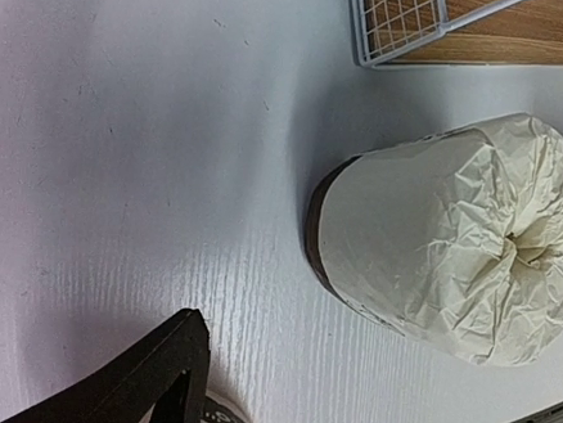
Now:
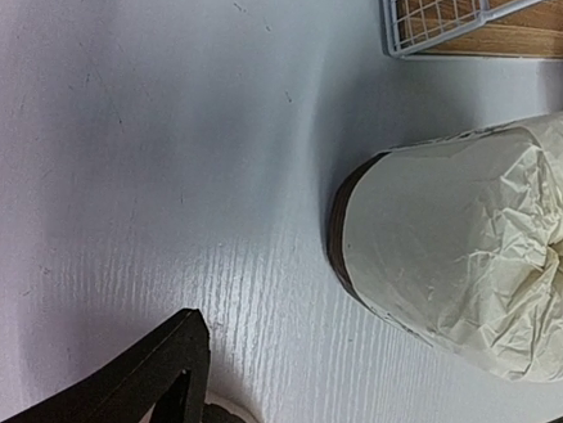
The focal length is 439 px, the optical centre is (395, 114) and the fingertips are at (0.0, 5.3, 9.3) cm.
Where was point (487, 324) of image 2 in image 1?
[448, 308]
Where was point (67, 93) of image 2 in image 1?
[61, 103]
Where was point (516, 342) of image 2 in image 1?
[477, 326]
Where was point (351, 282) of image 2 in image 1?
[328, 277]
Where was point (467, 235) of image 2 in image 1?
[426, 227]
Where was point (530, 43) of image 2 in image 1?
[496, 50]
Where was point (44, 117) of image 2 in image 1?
[40, 126]
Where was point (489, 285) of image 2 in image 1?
[447, 271]
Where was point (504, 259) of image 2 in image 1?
[461, 247]
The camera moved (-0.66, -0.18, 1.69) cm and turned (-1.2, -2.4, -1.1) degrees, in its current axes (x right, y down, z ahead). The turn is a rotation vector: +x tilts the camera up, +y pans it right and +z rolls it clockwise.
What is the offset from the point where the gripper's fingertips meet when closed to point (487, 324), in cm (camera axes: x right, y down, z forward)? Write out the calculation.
Match in image 1: (448, 308)
Lens distortion: too large to triangulate
Estimated depth ≈ 13.2 cm
Right of the camera ≈ 3.1 cm
Down from the camera ≈ 7.0 cm
From the fingertips = (right, down, depth) - fingertips = (3.1, 7.0, 13.2) - (0.0, 5.3, 9.3) = (3.1, 1.7, 3.9) cm
Is that point where the fingertips would close? no
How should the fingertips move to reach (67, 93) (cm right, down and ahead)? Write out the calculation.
Match in image 1: (61, 103)
Lens distortion: too large to triangulate
Estimated depth ≈ 16.5 cm
Right of the camera ≈ -15.3 cm
Down from the camera ≈ -1.0 cm
From the fingertips = (right, down, depth) - fingertips = (-15.3, -1.0, 16.5) - (0.0, 5.3, 9.3) = (-15.3, -6.3, 7.2) cm
Is that point where the fingertips would close? no
